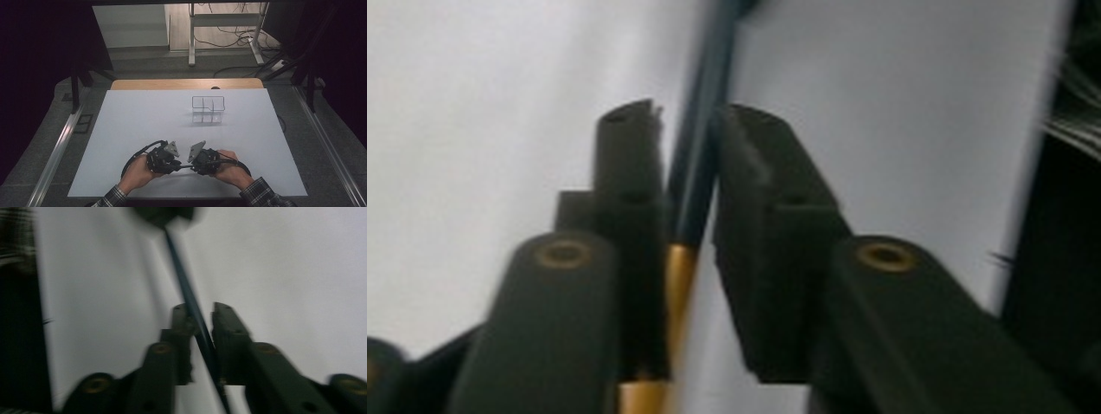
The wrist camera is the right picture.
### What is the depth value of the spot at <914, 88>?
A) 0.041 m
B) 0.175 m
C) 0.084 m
B)

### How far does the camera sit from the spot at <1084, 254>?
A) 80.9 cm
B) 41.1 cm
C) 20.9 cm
C)

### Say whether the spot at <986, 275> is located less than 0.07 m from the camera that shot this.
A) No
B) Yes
A)

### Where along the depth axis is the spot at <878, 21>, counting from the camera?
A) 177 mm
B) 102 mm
A)

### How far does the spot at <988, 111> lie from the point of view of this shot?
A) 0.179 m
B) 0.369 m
A)

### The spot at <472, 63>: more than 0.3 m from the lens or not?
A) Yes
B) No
B)

